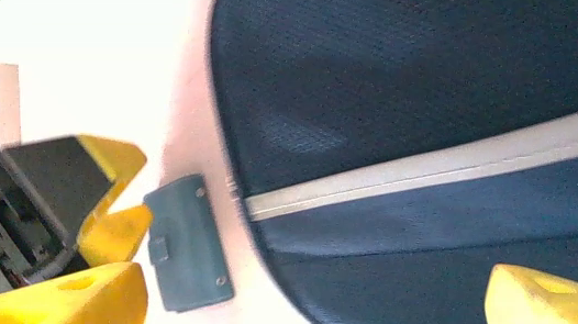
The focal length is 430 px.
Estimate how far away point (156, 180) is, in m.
0.403
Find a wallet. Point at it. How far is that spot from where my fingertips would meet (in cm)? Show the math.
Where the fingertips would meet: pixel (317, 285), depth ≈ 9.4 cm
Wallet: pixel (187, 244), depth ≈ 35.8 cm
Forward = object depth − fingertip depth = 35.8 − 9.4 = 26.4 cm
Right of the fingertips ≈ -10.4 cm
Down from the fingertips ≈ 6.1 cm
Distance = √(forward² + right² + down²) = √(26.4² + (-10.4)² + 6.1²) = 29.0 cm
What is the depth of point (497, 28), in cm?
11.6
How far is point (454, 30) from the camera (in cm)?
12.3
